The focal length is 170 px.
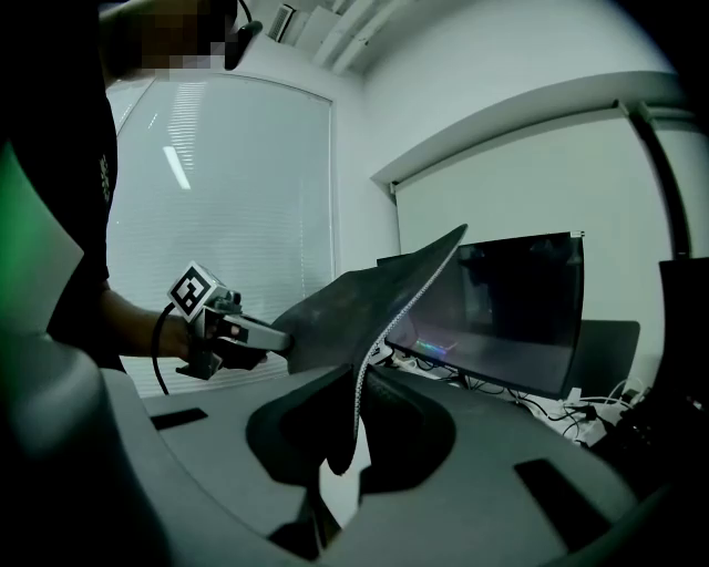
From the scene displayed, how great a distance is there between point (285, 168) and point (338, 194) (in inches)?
12.01

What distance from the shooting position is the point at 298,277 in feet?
2.46

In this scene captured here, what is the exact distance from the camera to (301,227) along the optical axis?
76.2cm

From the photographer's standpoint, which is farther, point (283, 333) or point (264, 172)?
point (264, 172)

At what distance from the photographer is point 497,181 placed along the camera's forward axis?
520 mm

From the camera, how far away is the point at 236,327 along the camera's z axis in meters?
0.20

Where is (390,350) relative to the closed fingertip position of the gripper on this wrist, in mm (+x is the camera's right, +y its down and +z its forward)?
(159, 246, 576)

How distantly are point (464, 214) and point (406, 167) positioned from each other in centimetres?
45.1

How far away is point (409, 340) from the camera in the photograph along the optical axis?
0.58 meters

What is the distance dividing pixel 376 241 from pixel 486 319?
2.441 ft

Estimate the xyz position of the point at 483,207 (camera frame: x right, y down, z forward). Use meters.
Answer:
(0.565, -0.324, 0.595)

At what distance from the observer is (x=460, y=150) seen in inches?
24.98

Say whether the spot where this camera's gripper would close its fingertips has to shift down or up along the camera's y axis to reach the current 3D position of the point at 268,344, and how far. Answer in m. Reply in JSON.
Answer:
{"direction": "down", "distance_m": 0.036}

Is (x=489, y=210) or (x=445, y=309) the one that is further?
(x=489, y=210)

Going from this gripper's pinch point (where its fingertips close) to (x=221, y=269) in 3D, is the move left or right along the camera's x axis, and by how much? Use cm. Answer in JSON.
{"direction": "left", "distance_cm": 52.7}

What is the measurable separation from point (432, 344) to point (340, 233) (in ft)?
2.17

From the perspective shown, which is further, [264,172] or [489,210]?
[264,172]

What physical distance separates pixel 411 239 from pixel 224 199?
0.97m

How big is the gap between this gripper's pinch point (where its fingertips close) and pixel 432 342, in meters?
0.49

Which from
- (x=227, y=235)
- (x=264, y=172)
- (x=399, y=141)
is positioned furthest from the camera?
(x=399, y=141)

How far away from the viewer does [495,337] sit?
33.1 centimetres

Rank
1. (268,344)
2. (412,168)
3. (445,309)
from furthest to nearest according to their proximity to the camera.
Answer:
(412,168) → (445,309) → (268,344)

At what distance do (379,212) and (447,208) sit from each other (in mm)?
415

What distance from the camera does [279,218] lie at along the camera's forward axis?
701 mm

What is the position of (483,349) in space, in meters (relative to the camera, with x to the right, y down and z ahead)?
(0.336, 0.179, 0.358)

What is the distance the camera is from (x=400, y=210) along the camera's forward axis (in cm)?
99.5

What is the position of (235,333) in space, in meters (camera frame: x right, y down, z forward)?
(-0.166, 0.073, 0.197)
